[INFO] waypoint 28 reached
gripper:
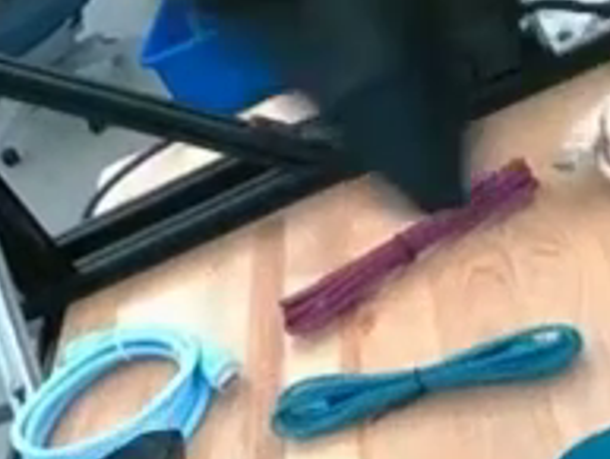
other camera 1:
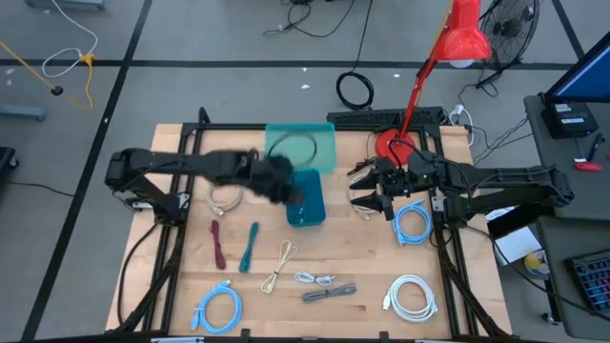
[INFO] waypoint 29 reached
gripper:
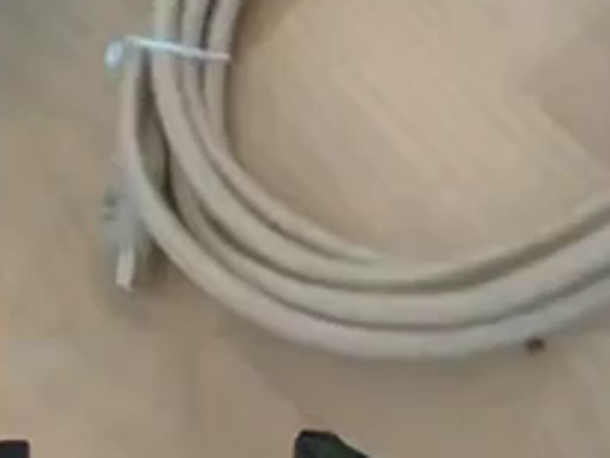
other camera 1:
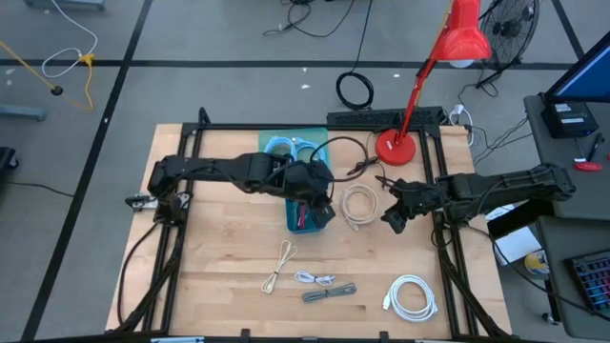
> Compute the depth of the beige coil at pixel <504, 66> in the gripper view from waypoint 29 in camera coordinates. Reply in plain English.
I'd estimate 224mm.
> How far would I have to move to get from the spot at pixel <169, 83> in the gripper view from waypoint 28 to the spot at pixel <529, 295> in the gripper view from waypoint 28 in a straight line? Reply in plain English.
Somewhere around 1949mm.
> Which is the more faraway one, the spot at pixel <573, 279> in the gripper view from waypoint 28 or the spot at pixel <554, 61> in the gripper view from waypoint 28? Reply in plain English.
My answer is the spot at pixel <554, 61> in the gripper view from waypoint 28.
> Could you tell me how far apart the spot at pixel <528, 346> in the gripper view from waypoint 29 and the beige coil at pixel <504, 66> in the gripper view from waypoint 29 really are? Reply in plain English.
It comes to 59mm.
